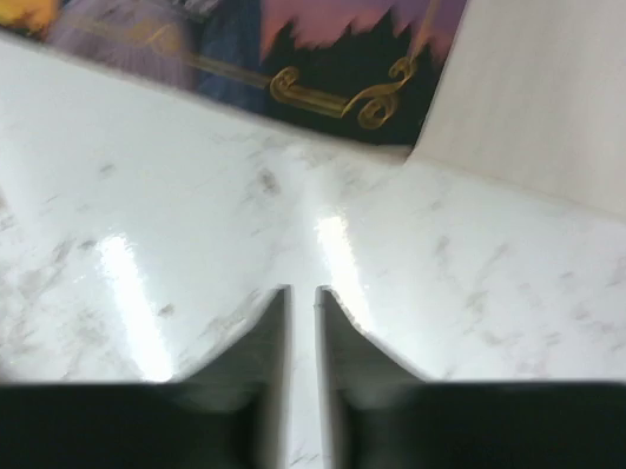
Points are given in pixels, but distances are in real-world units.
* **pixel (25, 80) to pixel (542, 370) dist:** 12 inches
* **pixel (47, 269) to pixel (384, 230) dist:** 6 inches
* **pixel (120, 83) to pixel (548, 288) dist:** 9 inches
